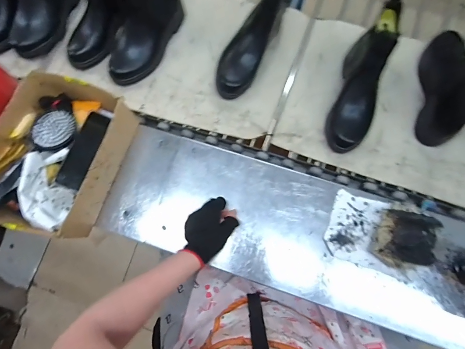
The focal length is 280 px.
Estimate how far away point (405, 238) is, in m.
0.452
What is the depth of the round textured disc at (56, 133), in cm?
54.2
